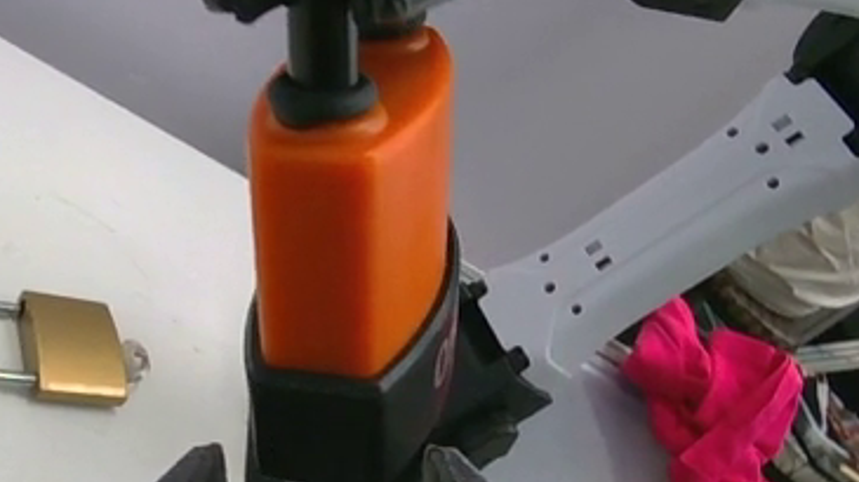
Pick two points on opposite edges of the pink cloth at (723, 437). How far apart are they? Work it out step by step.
Physical size ≈ 12.6 cm
Edge pixels: (670, 460), (796, 408)
Apparent size = √((796 - 670)² + (460 - 408)²) = 136 px
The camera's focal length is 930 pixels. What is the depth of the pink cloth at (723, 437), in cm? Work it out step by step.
Depth = focal length × physical size / apparent size = 930 × 12.6 / 136 = 86.2 cm
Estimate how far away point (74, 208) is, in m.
0.584
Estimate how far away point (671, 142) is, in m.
0.796
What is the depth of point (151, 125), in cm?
69.8
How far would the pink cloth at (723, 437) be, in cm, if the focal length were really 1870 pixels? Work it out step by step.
Depth = focal length × physical size / apparent size = 1870 × 12.6 / 136 = 173.2 cm
